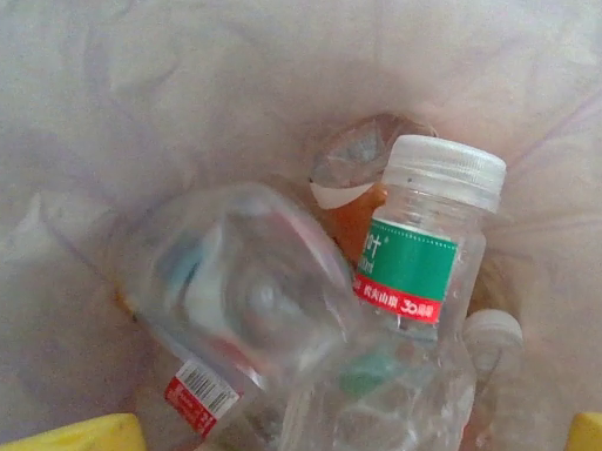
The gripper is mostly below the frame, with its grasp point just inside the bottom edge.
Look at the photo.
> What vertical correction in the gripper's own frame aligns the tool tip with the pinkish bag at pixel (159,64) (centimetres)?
6.6 centimetres up.
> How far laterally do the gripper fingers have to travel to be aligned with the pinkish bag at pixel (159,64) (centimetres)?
6.4 centimetres left.
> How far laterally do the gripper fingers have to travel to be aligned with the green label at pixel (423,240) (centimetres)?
2.2 centimetres right.
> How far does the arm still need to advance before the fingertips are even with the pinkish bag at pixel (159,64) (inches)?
3.8 inches.
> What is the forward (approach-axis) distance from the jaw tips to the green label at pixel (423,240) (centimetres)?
6.8 centimetres.
